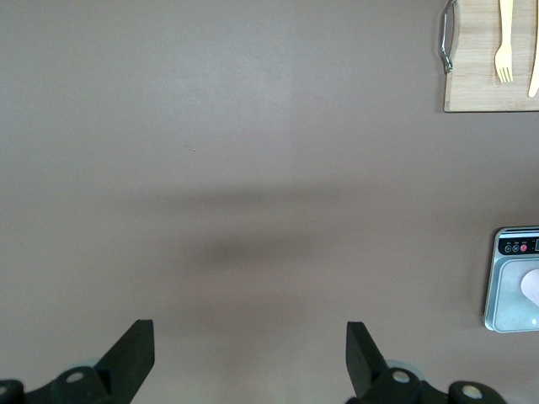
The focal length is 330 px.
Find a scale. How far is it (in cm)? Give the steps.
Position in the image: (511, 307)
Endpoints: (511, 227), (511, 332)
Span in the image = 332 − 227 = 105 px
Actual span ≈ 19.6 cm
Distance from the camera = focal length × actual span / span in the image = 330 × 19.6 / 105 = 61.6 cm
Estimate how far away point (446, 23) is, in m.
0.50
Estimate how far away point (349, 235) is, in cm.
57.0
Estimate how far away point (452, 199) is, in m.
0.57
